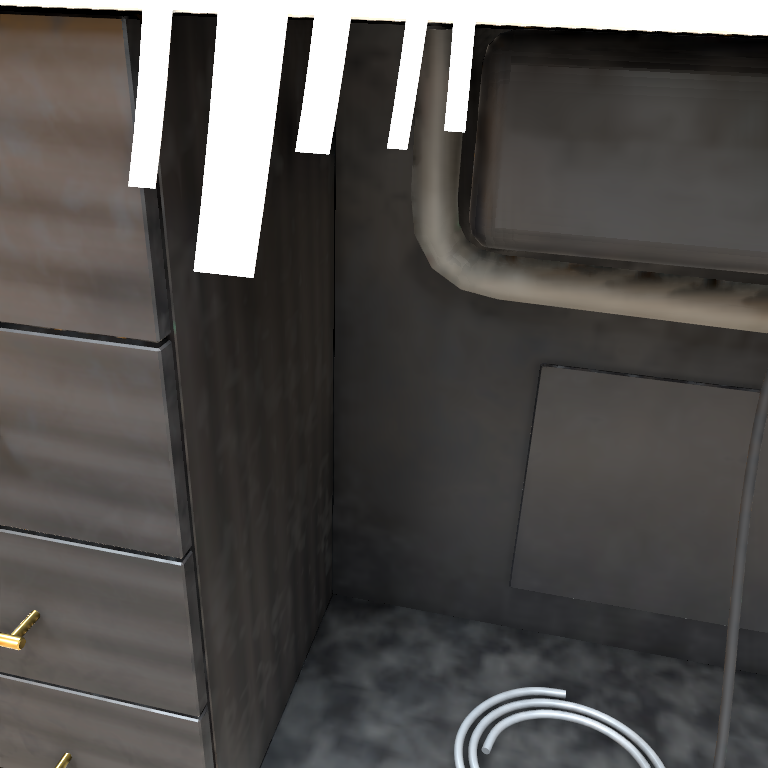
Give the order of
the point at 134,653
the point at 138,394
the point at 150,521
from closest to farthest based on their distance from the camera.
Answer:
1. the point at 138,394
2. the point at 150,521
3. the point at 134,653

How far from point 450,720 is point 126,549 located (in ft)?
1.649

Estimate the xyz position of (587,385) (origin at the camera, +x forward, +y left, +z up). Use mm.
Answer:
(839, -232, -2)

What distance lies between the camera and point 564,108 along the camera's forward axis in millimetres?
465

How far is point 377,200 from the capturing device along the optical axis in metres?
0.808

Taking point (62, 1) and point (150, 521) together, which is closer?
point (62, 1)

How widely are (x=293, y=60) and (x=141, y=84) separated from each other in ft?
0.951

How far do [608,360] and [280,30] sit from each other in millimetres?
576

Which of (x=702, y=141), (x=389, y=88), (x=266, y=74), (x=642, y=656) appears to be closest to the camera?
(x=266, y=74)

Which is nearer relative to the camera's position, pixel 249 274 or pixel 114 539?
pixel 249 274

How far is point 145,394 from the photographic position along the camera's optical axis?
0.497m

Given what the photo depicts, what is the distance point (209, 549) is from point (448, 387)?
1.260 ft

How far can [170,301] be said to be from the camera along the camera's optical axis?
0.483 m

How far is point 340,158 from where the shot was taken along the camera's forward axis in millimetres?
798

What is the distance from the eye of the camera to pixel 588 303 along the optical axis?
677 mm

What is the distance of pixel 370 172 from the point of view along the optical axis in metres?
0.797

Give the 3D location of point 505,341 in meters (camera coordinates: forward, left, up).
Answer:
(0.845, -0.139, 0.049)

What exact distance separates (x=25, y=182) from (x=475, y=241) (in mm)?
478

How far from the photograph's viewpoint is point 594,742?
864 mm

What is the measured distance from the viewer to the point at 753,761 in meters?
0.849

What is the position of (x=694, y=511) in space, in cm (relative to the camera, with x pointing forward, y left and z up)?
(87.7, -37.0, -15.2)

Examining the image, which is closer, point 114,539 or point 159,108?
point 159,108

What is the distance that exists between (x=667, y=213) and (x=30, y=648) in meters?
0.620
